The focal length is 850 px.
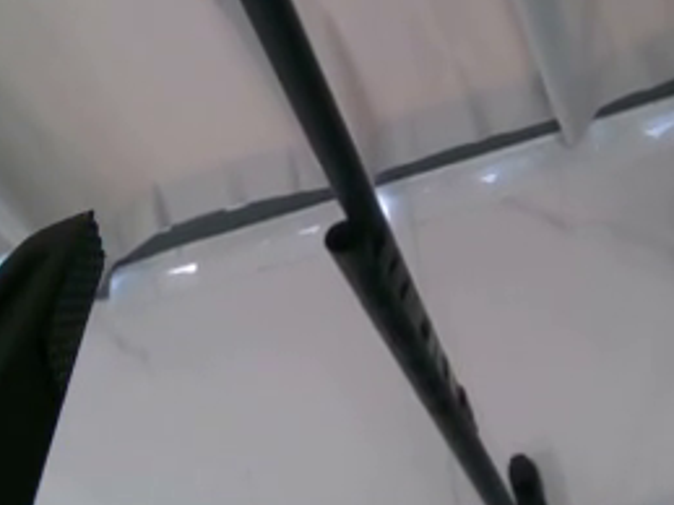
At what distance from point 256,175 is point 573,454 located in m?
0.742

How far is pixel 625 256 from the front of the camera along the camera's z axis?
128.4 cm

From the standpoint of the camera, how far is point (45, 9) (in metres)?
1.252

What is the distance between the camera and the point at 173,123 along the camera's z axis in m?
1.438

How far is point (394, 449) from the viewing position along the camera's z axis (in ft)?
3.988

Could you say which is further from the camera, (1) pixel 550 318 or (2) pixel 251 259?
(2) pixel 251 259

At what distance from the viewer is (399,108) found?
4.796 ft

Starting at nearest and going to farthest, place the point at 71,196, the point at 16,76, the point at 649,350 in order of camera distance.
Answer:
the point at 649,350 < the point at 16,76 < the point at 71,196

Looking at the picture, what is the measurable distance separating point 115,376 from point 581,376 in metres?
0.781

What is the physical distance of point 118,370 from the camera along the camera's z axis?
1480 millimetres

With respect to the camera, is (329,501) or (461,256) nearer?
(329,501)

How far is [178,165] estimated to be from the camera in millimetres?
1518

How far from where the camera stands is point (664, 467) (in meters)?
1.068

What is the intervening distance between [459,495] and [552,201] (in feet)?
1.721

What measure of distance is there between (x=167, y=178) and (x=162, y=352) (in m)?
0.315

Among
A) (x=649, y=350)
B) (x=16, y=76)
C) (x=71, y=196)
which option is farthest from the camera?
(x=71, y=196)

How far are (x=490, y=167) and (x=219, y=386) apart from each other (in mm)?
595

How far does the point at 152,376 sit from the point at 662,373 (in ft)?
2.675

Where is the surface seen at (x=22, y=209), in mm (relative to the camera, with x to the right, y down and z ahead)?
(-526, -72, 1428)

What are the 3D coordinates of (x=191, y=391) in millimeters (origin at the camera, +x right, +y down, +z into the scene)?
(-239, 229, 1399)

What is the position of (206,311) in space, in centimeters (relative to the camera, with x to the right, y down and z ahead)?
(-22.8, 10.3, 149.7)

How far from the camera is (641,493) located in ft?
3.470

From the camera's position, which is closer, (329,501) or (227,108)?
(329,501)
